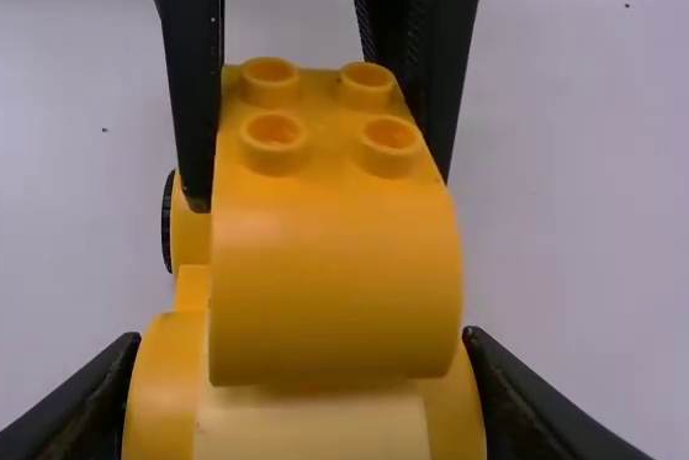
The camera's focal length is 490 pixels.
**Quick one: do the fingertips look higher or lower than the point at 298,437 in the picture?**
Higher.

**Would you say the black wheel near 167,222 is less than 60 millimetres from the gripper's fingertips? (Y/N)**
Y.

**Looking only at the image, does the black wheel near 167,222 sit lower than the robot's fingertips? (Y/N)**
N.

